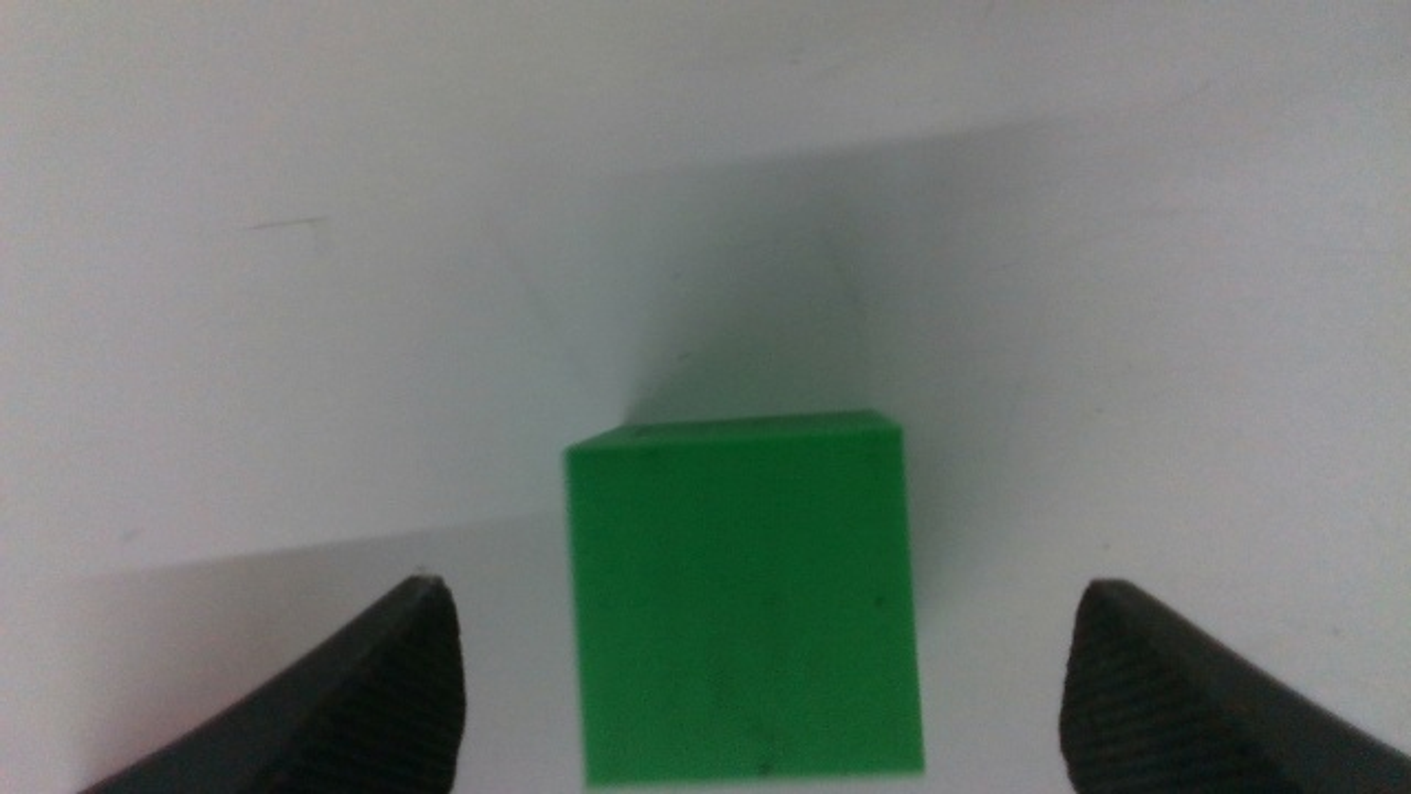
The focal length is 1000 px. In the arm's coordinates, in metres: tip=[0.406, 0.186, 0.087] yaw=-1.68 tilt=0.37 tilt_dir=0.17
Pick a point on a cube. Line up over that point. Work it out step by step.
Cube: at (741, 594)
Where the gripper would land: (770, 615)
Error right in the picture ≈ -0.004 m
Error up in the picture ≈ 0.004 m
Picture right, in the arm's axes = (cos(yaw), sin(yaw)) = (cos(-1.68), sin(-1.68)) = (-0.109, -0.994)
Picture up, in the arm's axes = (-sin(yaw), cos(yaw)) = (0.994, -0.109)
Move = error right × picture right + error up × picture up = -0.004 × (-0.109, -0.994) + 0.004 × (0.994, -0.109) = (0.004, 0.004) m
New position = tip + move = (0.406, 0.186) + (0.004, 0.004) = (0.410, 0.190) m
Distance to move = √(0.004² + 0.004²) = 0.006 m
Lined up to begin with (within 0.02 m)? 0.006 < 0.02, so yes
